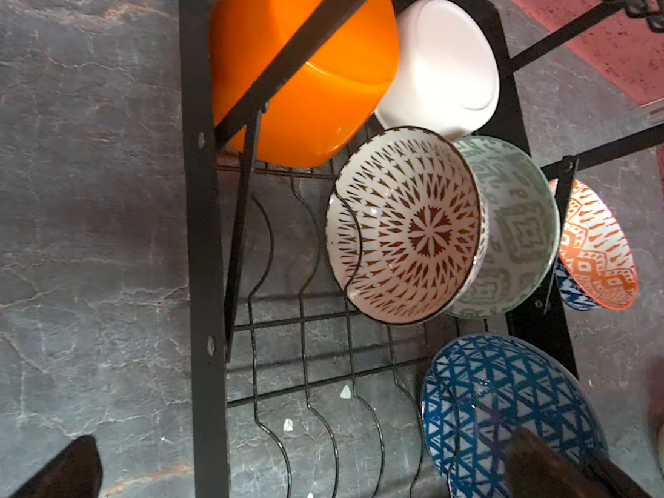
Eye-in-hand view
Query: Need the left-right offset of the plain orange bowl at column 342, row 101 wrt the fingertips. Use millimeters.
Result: Roughly 24 millimeters right.
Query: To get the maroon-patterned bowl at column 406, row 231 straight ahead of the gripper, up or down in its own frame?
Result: To aim directly at the maroon-patterned bowl at column 406, row 231, the end effector must shift, in its own frame, down.
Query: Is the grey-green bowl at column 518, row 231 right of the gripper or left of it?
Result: The grey-green bowl at column 518, row 231? right.
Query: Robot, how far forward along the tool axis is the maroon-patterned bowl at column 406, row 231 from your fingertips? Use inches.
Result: The maroon-patterned bowl at column 406, row 231: 7.8 inches.
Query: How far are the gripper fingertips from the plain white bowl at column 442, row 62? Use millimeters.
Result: I'd put it at 276 millimeters.
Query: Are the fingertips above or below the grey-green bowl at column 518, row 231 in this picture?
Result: The fingertips appear below the grey-green bowl at column 518, row 231 in the picture.
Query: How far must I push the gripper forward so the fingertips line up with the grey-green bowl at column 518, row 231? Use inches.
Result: Looks like 7.9 inches.
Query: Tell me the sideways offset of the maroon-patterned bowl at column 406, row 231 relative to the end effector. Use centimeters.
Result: 7.8 centimeters right to line up with the maroon-patterned bowl at column 406, row 231.
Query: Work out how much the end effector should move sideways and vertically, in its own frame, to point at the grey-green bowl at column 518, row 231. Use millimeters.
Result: The sideways and vertical offset from the gripper's axis to the grey-green bowl at column 518, row 231 is 161 millimeters right and 53 millimeters down.
